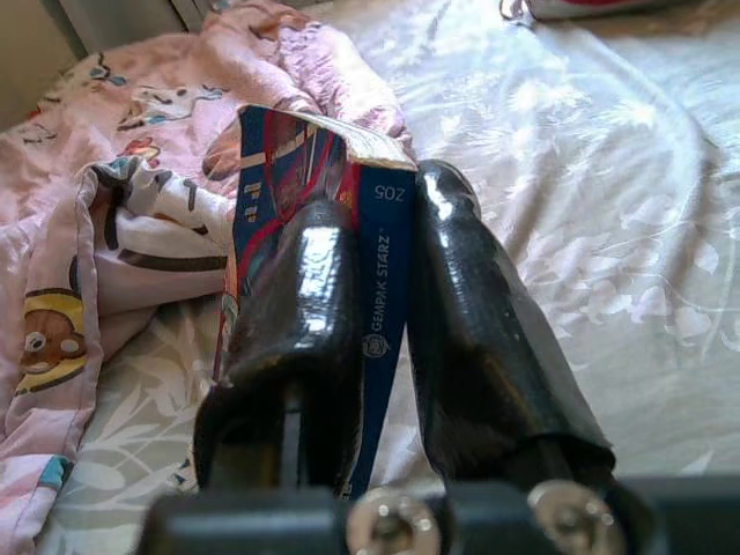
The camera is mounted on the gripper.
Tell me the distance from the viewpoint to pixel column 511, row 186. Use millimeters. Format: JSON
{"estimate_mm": 404}
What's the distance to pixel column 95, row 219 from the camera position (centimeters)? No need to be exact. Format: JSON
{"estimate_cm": 33}
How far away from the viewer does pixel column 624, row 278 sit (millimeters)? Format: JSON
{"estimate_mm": 298}
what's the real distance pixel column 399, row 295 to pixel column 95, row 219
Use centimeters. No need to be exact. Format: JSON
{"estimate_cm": 33}
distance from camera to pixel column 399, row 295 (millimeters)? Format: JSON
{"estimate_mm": 79}
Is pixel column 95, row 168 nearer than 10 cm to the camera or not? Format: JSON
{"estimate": false}
